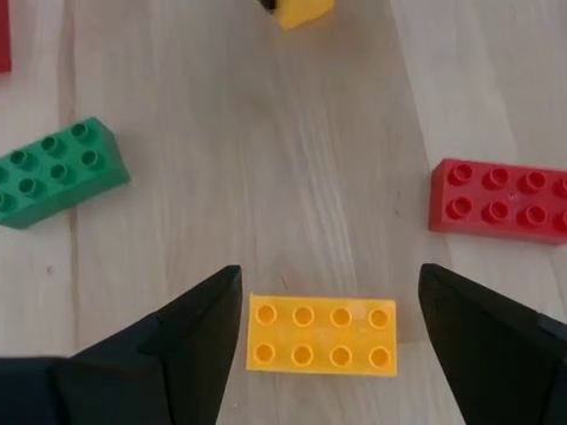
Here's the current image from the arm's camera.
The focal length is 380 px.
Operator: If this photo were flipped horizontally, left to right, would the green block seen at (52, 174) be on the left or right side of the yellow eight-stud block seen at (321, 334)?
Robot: right
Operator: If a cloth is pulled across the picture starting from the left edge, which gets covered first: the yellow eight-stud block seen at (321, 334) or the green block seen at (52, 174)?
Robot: the green block
